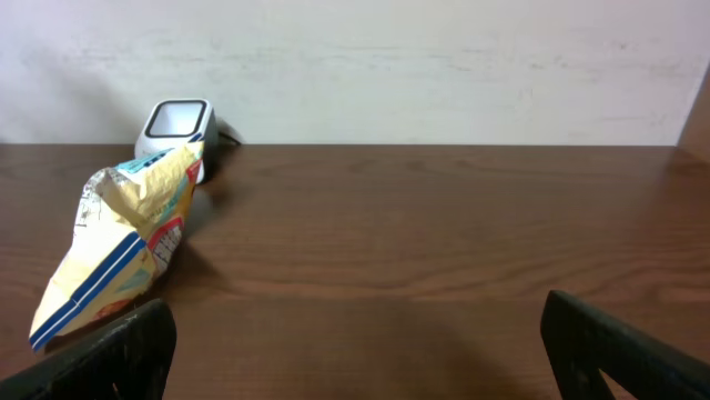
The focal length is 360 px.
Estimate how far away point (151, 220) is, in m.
0.317
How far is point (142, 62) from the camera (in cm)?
54.7
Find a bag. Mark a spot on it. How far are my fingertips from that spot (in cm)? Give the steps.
Where the fingertips would meet: pixel (351, 331), depth ≈ 9.5 cm
Bag: pixel (117, 250), depth ≈ 27.1 cm
Ahead = object depth - fingertip depth = 27.1 - 9.5 = 17.6 cm
Right of the fingertips ≈ -17.8 cm
Down from the fingertips ≈ 0.5 cm
Distance = sqrt(ahead^2 + right^2 + down^2) = sqrt(17.6^2 + (-17.8)^2 + 0.5^2) = 25.0 cm
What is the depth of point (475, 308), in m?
0.304
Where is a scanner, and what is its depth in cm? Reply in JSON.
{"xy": [173, 126], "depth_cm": 49.3}
